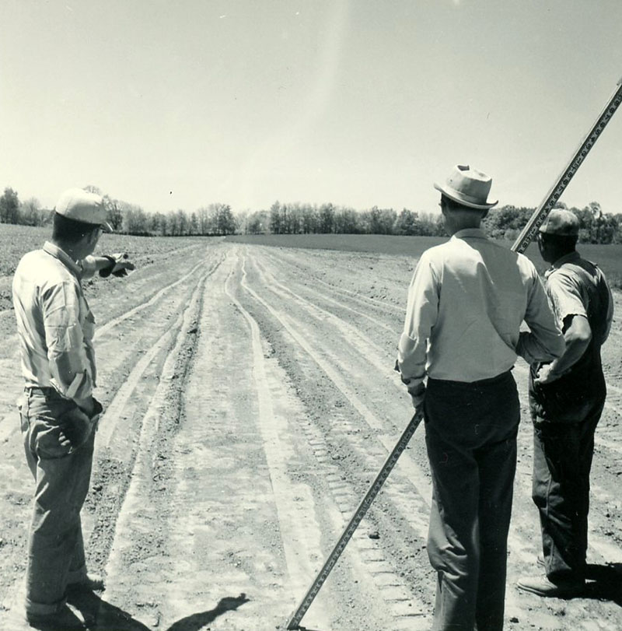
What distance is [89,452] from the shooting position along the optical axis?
328 cm

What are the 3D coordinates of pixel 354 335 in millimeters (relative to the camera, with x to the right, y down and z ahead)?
(869, 400, 11656)

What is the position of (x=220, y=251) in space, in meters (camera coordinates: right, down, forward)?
(-7.80, -5.49, 50.72)

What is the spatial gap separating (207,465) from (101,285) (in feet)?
45.2

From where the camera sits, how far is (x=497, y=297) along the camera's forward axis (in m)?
2.76

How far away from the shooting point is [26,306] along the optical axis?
2977 millimetres

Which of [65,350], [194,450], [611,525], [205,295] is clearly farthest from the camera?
[205,295]

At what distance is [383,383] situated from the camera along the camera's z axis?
27.3ft

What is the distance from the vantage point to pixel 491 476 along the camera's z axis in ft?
9.41

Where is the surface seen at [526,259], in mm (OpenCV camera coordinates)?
(1065, -276, 2908)

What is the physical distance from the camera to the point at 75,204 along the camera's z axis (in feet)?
9.87

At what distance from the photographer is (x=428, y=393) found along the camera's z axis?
9.48 ft

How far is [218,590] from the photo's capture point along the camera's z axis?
3566mm

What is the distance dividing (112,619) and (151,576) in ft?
1.38

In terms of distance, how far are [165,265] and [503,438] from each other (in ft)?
90.8

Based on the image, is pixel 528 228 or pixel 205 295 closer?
pixel 528 228

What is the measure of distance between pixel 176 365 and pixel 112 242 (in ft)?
148

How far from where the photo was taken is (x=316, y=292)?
19.1 metres

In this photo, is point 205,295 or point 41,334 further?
point 205,295

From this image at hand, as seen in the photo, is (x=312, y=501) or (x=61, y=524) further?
(x=312, y=501)

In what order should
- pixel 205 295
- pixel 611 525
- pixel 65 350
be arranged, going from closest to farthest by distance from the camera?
1. pixel 65 350
2. pixel 611 525
3. pixel 205 295

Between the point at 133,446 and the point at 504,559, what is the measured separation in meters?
3.90

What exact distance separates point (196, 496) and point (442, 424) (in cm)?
269
